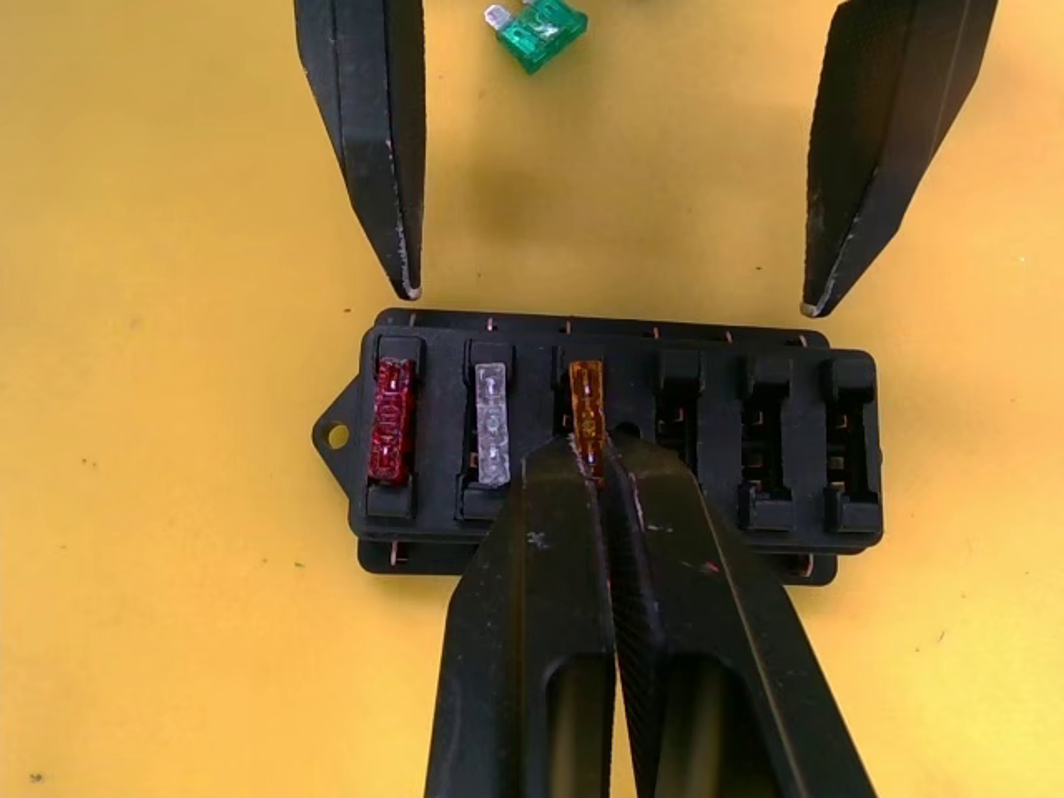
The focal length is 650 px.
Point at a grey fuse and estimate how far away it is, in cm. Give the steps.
Location: (492, 433)
Edges: (489, 363), (494, 486)
Size in the image = √((494 - 489)² + (486 - 363)²) = 123 px
True size ≈ 1.9 cm
Depth = focal length · true size / size in the image = 650 · 1.9 / 123 = 10.0 cm
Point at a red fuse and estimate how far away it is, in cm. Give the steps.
Location: (393, 399)
Edges: (387, 482), (399, 360)
Size in the image = √((399 - 387)² + (482 - 360)²) = 123 px
True size ≈ 1.9 cm
Depth = focal length · true size / size in the image = 650 · 1.9 / 123 = 10.0 cm
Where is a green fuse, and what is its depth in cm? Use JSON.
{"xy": [541, 32], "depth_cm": 14.3}
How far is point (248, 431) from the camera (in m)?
0.124
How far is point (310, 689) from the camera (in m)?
0.117
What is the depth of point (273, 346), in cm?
12.8
